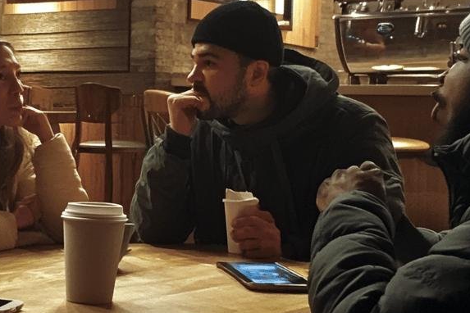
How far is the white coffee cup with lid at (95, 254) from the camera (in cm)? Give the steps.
Endpoints: (95, 201), (100, 307)
Physical span: about 18.4 cm
Span in pixels = sqrt((100 - 95)^2 + (307 - 201)^2) = 106 px
Focal length: about 890 px
Depth = focal length * physical span / span in pixels = 890 * 18.4 / 106 = 154.5 cm
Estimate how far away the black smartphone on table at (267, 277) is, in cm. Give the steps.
Endpoints: (216, 264), (308, 290)
Physical span: about 19.3 cm
Span in pixels = sqrt((308 - 216)^2 + (290 - 264)^2) = 96 px
Depth = focal length * physical span / span in pixels = 890 * 19.3 / 96 = 178.9 cm
